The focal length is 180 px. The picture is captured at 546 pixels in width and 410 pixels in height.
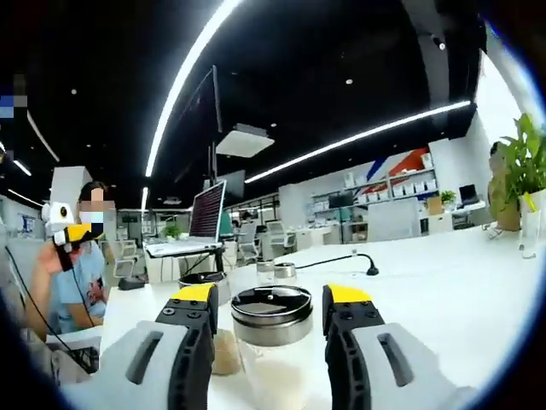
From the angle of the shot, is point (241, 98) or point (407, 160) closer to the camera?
point (241, 98)

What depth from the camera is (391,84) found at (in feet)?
6.964

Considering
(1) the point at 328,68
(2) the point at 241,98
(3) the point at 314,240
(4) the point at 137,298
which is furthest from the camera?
(3) the point at 314,240

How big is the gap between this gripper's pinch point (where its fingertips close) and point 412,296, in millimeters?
299

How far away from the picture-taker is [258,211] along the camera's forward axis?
5.895 m

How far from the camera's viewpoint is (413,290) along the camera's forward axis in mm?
248

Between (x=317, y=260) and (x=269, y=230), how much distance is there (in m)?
3.499

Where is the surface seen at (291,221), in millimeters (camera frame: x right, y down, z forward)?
(633, 540, 5725)

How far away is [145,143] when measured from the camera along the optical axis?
9.992ft

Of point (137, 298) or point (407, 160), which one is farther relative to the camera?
point (407, 160)

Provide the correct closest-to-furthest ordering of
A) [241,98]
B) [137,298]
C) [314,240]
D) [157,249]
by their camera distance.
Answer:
[137,298], [157,249], [241,98], [314,240]

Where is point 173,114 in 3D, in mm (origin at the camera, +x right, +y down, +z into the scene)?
(-1751, -1607, 2581)

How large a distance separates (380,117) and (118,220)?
8.159m

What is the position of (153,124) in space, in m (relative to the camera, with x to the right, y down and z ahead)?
(-2.221, -1.509, 2.592)

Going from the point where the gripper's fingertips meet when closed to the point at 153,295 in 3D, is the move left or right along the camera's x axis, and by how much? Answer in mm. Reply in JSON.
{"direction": "left", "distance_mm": 343}

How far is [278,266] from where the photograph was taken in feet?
1.184

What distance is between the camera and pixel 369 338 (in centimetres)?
4.6

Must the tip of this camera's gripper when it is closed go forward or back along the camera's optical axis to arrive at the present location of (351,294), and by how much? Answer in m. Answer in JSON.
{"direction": "back", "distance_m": 0.043}

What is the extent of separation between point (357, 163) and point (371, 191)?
1.080 meters

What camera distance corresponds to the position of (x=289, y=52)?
5.760 ft

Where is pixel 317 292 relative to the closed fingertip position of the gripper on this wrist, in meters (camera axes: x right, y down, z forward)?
(0.098, 0.153, 0.253)

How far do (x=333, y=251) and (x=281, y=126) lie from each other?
10.719ft

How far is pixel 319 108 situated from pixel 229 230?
274.4cm

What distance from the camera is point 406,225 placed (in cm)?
106.3

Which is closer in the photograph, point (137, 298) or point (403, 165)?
point (137, 298)

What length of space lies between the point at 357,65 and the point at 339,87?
1.946 feet

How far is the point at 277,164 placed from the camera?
5.026 metres
